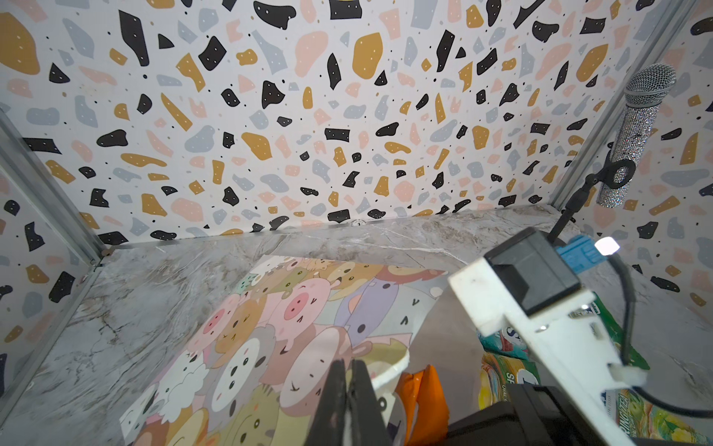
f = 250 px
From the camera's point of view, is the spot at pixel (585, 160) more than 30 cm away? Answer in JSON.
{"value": true}

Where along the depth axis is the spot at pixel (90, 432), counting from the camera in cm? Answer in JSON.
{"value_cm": 30.4}

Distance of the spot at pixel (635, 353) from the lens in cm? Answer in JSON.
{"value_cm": 39.6}

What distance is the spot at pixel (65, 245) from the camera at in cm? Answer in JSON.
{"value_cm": 47.5}

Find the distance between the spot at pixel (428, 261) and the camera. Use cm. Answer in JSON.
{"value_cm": 54.0}

